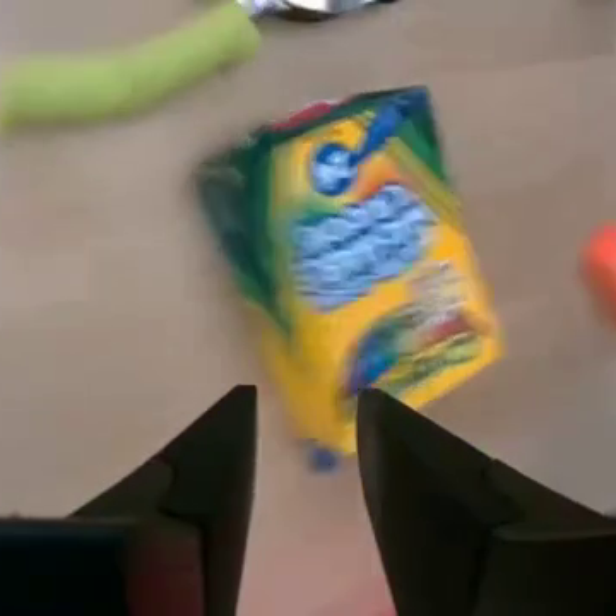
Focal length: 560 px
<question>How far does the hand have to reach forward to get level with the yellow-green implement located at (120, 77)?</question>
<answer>6 cm</answer>
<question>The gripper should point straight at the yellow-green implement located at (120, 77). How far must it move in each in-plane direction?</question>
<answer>Left: 5 cm, then up: 6 cm</answer>
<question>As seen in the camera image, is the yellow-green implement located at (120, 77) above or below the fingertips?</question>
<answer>Above</answer>
